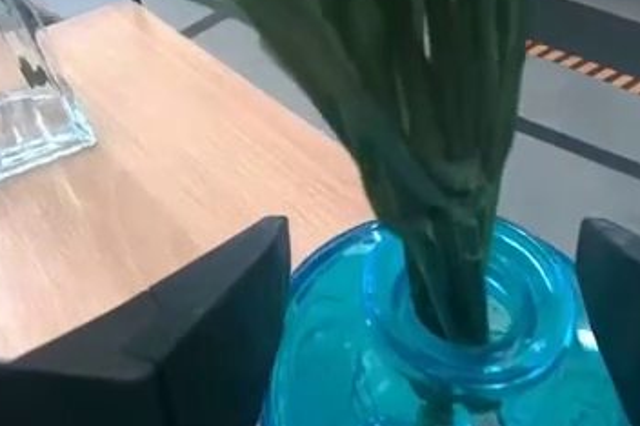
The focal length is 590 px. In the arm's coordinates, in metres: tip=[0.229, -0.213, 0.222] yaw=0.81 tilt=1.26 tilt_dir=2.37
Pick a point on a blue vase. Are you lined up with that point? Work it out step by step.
Blue vase: pixel (399, 406)
Spot straight below the gripper: (435, 250)
Offset right in the image ≈ -0.008 m
Offset up in the image ≈ -0.022 m
Image right, in the arm's axes = (cos(yaw), sin(yaw)) = (cos(0.81), sin(0.81)) = (0.689, 0.724)
Image up, in the arm's axes = (-sin(yaw), cos(yaw)) = (-0.724, 0.689)
Move = offset right × image right + offset up × image up = -0.008 × (0.689, 0.724) + (-0.022) × (-0.724, 0.689) = (0.010, -0.021) m
New position = tip + move = (0.229, -0.213) + (0.010, -0.021) = (0.239, -0.234) m
Distance to move = √(0.010² + (-0.021)²) = 0.023 m
Lined up (within 0.02 m)? 0.023 ≥ 0.02, so no
